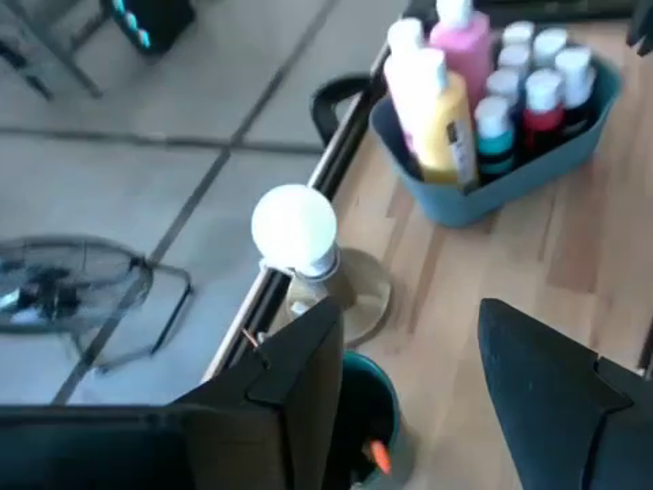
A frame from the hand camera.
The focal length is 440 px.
Is the robot's tool lined up with the grey-blue bin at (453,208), allowing 5 cm of error? Reply YES or NO.

NO.

How far forward until the jaws are level with the grey-blue bin, in centimeters? Leave out the unit.

28.6

